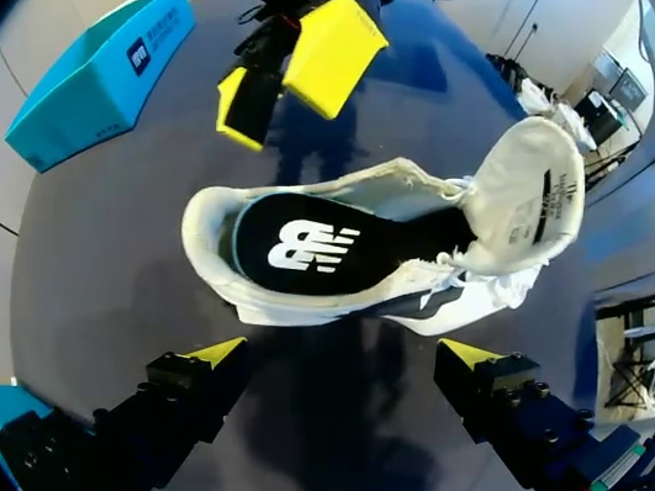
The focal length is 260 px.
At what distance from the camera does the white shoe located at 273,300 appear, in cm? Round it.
14 centimeters
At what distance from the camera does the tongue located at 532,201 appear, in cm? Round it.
9 centimeters
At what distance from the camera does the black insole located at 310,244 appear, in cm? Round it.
15 centimeters
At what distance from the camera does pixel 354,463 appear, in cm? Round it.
17 centimeters
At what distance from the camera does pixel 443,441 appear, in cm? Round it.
18 centimeters
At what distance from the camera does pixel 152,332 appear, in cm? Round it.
20 centimeters
